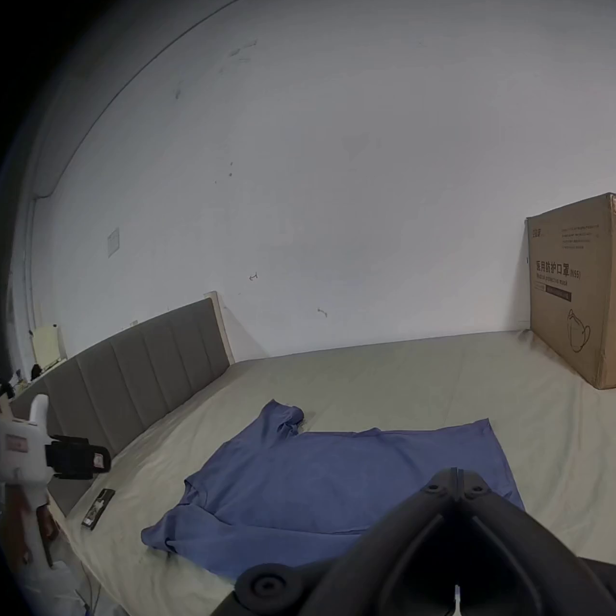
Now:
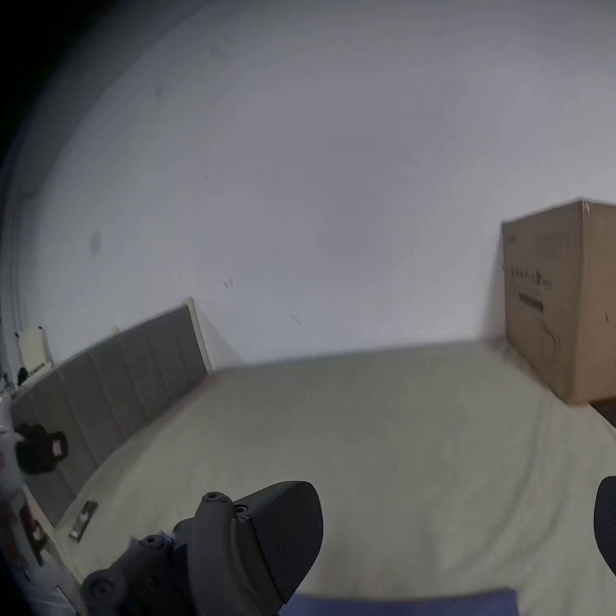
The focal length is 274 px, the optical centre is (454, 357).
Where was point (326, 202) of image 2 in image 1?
[354, 196]
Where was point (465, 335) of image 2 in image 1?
[492, 327]
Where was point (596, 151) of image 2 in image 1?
[613, 149]
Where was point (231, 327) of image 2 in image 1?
[256, 319]
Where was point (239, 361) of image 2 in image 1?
[264, 353]
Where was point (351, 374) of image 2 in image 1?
[381, 362]
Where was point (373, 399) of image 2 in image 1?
[407, 384]
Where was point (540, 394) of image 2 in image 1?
[570, 379]
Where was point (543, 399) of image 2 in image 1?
[574, 383]
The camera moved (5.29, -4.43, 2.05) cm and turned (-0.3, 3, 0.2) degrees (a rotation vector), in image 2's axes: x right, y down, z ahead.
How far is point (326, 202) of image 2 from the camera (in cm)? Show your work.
Match in image 1: (354, 196)
Lens distortion: too large to triangulate
Depth by eye ≈ 91.4 cm
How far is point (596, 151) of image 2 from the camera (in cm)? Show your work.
Match in image 1: (613, 149)
Lens distortion: too large to triangulate
Depth by eye ≈ 93.2 cm
